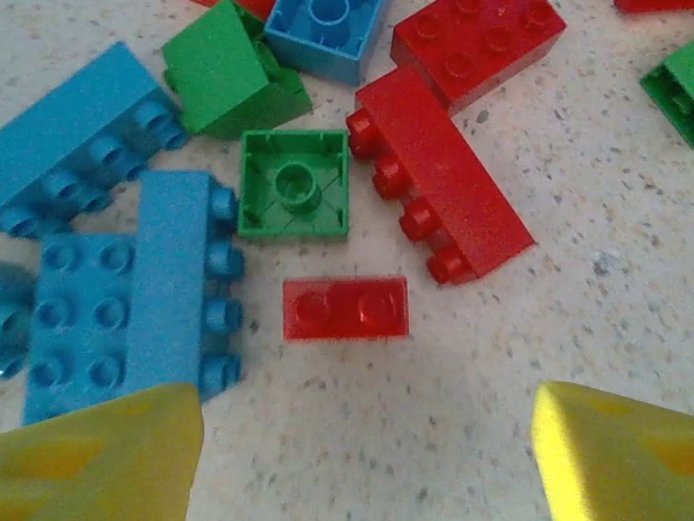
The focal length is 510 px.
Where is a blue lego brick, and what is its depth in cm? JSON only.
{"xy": [48, 168], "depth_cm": 14.0}
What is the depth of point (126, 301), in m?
0.145
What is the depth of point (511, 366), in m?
0.162
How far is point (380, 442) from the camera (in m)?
0.158
